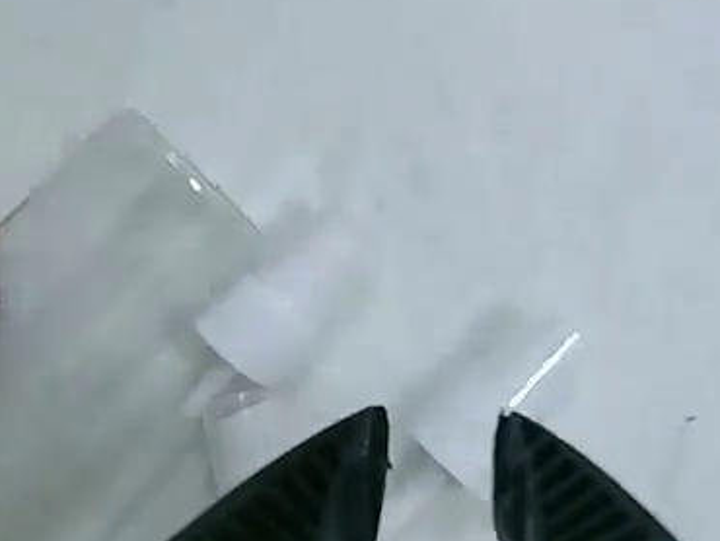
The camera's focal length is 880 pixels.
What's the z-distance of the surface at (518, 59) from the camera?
22.8 cm.
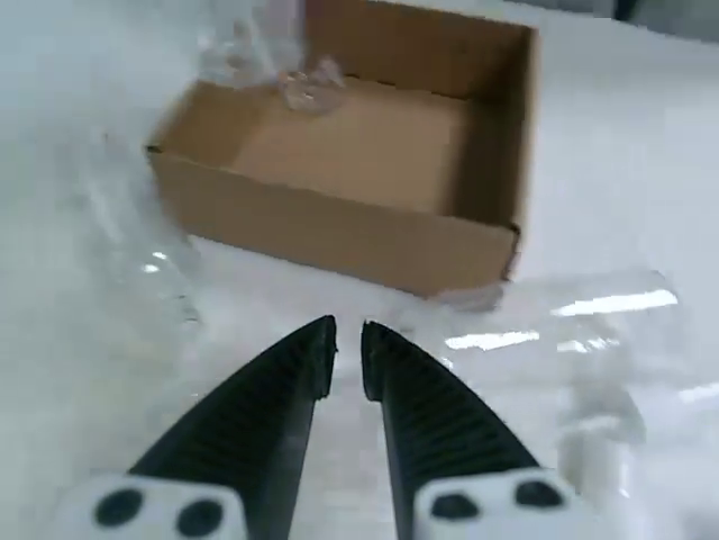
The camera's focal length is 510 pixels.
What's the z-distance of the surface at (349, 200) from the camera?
18.8 cm.
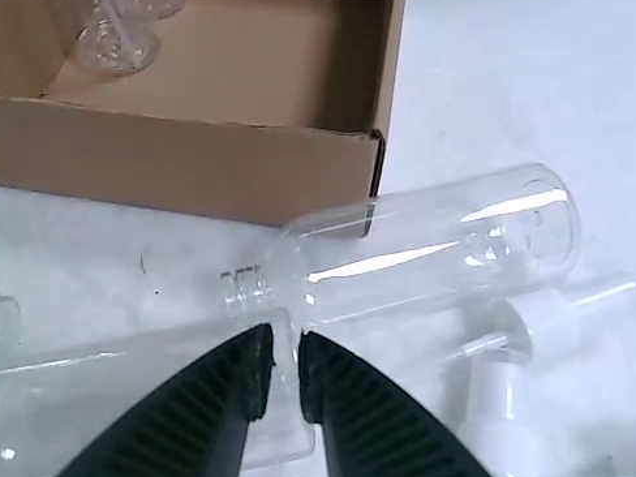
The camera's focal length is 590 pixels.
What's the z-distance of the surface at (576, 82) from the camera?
27.5 cm.
